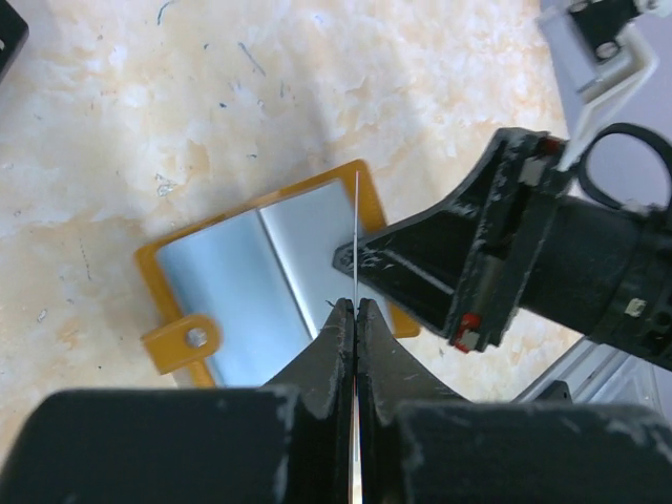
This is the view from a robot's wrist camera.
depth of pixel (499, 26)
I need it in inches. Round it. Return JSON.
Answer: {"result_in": 17}
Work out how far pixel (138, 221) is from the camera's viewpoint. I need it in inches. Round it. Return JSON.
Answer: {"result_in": 10}
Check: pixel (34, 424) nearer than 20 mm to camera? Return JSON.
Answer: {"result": false}
